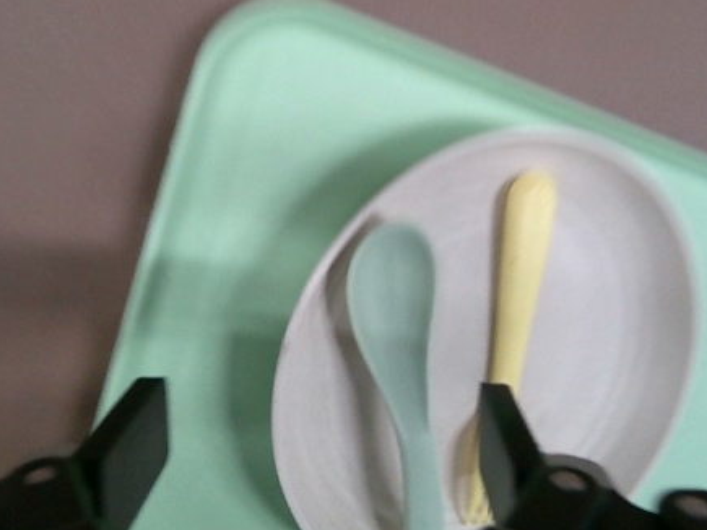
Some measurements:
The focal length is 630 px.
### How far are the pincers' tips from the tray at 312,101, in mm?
The distance separating the tray at 312,101 from the fingertips is 108 mm.

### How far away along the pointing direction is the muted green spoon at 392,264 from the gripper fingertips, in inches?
Counting only the direction the gripper points, the muted green spoon at 392,264 is ahead of the jaw tips by 2.1 in.

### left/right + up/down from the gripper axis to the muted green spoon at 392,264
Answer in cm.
In the gripper's own frame, pointing the fingers straight at the muted green spoon at 392,264 calls for a shift of 2.0 cm to the right and 3.2 cm up.

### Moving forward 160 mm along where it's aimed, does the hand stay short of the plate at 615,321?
no

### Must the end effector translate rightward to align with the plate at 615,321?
yes

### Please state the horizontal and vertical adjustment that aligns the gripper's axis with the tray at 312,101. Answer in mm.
To center the tray at 312,101 on the tool axis, the gripper moves 7 mm to the left and 87 mm up.

